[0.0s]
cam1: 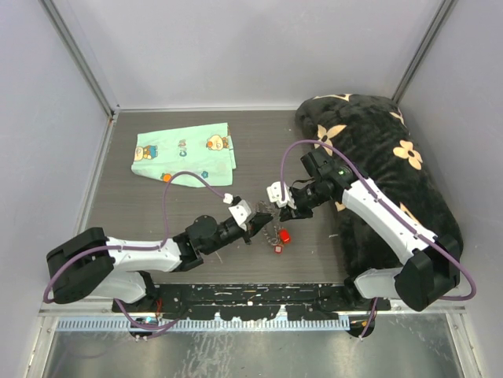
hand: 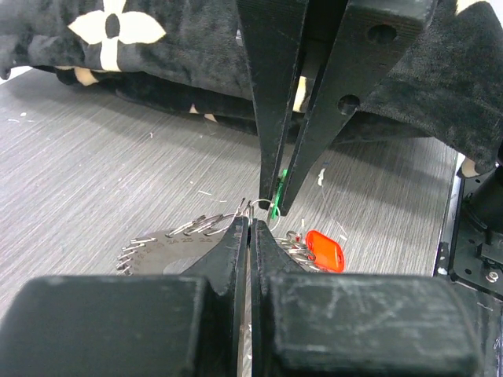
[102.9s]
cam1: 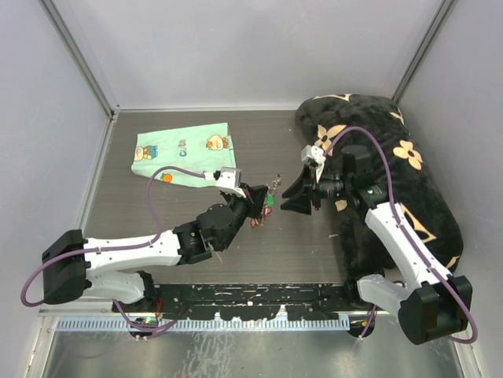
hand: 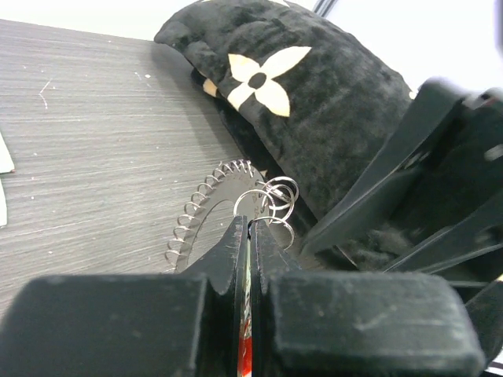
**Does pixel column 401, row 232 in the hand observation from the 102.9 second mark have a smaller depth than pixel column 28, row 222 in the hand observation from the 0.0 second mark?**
yes

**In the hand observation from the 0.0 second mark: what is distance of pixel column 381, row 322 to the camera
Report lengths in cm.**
roughly 3.1 centimeters

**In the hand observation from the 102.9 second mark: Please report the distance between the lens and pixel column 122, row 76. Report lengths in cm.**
roughly 51.8 centimeters

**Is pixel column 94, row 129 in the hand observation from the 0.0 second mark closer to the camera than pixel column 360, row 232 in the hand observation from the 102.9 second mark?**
no

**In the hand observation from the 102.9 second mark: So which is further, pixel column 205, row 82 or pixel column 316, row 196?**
pixel column 205, row 82

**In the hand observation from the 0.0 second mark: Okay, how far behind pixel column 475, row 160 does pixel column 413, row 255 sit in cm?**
roughly 5.9 centimeters

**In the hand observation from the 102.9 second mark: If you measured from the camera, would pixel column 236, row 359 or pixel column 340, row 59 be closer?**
pixel column 236, row 359

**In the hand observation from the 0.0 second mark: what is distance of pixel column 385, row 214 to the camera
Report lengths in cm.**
roughly 36.5 centimeters

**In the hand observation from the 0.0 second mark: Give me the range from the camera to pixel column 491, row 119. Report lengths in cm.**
roughly 26.5 centimeters

